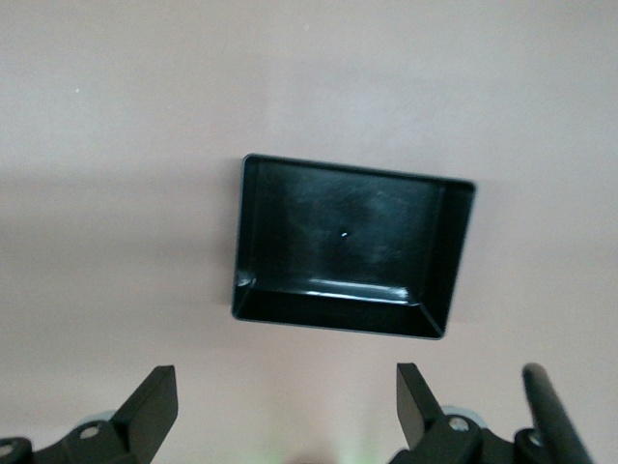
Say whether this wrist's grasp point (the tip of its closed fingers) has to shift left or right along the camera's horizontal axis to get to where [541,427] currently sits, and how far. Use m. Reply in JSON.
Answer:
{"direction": "right", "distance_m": 0.080}

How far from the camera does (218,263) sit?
63.9 centimetres

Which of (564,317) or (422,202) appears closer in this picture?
(422,202)

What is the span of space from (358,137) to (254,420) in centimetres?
55.4

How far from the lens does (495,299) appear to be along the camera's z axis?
656 mm

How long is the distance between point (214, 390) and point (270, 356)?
0.128m

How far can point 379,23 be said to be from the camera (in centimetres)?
55.1

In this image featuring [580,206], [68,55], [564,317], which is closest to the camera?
[68,55]

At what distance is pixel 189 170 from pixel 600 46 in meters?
0.657

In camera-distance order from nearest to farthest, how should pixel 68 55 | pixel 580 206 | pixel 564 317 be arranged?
1. pixel 68 55
2. pixel 580 206
3. pixel 564 317

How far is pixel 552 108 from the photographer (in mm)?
579

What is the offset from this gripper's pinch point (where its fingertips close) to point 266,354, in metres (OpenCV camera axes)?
(-0.072, 0.160, 0.516)

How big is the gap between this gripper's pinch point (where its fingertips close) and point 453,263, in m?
0.460

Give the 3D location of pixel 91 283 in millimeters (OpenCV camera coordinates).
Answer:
(-384, 87, 646)

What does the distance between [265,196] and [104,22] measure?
13.72 inches

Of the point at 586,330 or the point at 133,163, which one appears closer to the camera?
the point at 133,163

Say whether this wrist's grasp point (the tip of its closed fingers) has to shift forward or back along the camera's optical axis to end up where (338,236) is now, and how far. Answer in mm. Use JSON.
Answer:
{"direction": "forward", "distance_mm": 465}

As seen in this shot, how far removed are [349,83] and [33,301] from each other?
2.148 ft

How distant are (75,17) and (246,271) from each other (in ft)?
1.505

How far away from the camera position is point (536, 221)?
623 millimetres

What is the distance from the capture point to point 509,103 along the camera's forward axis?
1.895ft

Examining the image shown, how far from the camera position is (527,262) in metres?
0.639

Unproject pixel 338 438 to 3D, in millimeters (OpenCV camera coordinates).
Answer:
(52, 398, 721)

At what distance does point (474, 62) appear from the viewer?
563 mm

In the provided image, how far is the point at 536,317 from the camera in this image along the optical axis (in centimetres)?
66.3

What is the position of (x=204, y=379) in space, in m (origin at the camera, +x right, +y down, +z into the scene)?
(-0.199, 0.271, 0.690)

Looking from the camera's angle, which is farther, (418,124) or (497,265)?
(497,265)
